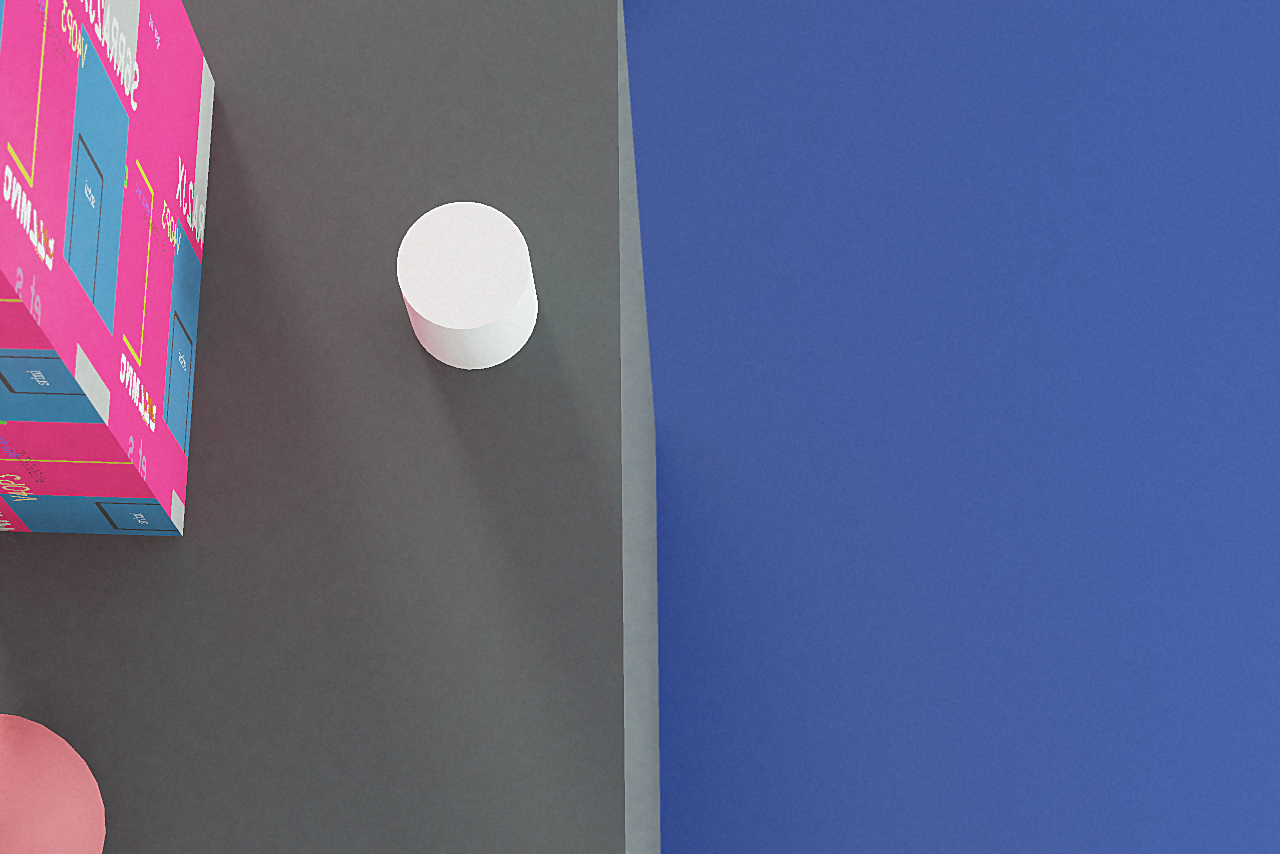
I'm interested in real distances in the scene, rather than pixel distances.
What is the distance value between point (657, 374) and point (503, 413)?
407 millimetres

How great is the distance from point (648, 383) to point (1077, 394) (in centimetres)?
16.7

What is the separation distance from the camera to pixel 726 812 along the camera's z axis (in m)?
1.01

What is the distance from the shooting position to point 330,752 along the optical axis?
62.5 centimetres

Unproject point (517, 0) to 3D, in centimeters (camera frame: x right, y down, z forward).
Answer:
(-2.3, -8.1, 66.0)

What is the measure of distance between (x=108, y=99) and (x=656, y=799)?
1.453 feet

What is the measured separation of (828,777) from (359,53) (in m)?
0.41

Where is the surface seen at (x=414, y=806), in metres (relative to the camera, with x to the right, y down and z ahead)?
(-0.040, 0.068, 0.622)

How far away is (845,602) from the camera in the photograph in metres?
1.03

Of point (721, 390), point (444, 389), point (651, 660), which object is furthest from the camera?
point (721, 390)

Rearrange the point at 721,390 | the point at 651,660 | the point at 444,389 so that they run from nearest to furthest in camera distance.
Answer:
1. the point at 444,389
2. the point at 651,660
3. the point at 721,390

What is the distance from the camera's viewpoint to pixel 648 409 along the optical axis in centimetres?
92.8

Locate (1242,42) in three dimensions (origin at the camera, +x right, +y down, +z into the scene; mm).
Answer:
(185, -118, 1068)

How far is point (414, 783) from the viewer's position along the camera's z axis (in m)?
0.62

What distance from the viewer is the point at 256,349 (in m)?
0.64

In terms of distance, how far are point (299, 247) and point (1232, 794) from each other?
0.45m

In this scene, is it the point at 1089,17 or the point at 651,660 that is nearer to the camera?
the point at 651,660

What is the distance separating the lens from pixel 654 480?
3.311 ft

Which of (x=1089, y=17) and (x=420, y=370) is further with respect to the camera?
(x=1089, y=17)

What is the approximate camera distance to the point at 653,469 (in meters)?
0.99

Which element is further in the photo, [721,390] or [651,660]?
[721,390]

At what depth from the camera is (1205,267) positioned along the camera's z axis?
1050 mm

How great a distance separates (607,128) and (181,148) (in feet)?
0.27
